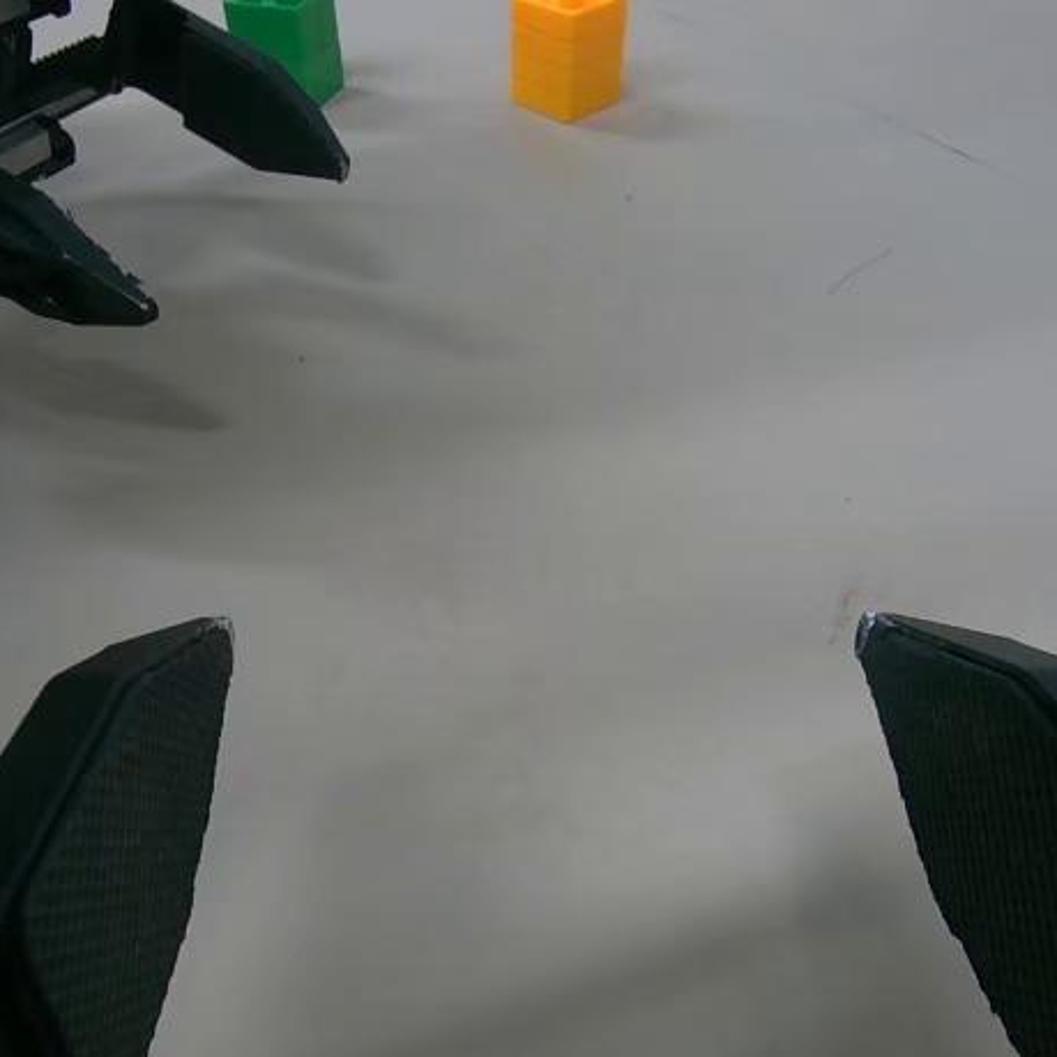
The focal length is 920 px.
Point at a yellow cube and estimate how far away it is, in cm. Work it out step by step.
Position in the image: (567, 40)
Opposite edges: (512, 61), (622, 61)
Size in the image = 622 − 512 = 110 px
Physical size ≈ 4.3 cm
Distance from the camera = focal length × physical size ÷ size in the image = 920 × 4.3 ÷ 110 = 36.0 cm
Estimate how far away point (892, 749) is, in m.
0.095
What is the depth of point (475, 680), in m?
0.175
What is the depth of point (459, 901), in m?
0.137
